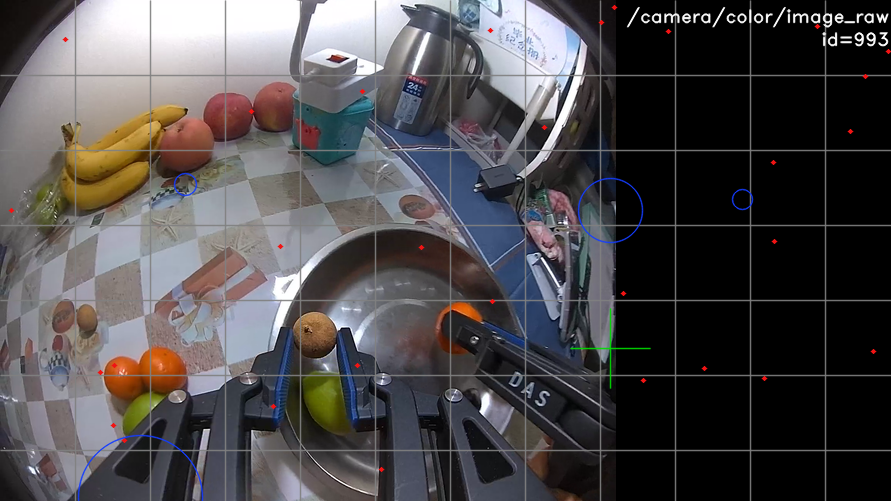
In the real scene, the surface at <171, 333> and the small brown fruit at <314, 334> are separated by 5.1 inches, point to point.
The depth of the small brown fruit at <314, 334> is 4.8 inches.
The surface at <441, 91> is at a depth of 11.2 inches.
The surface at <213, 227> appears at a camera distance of 8.5 inches.
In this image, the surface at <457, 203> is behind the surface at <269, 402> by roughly 8.3 inches.
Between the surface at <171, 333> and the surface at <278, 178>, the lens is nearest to the surface at <171, 333>.
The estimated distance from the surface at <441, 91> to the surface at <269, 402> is 19.3 inches.
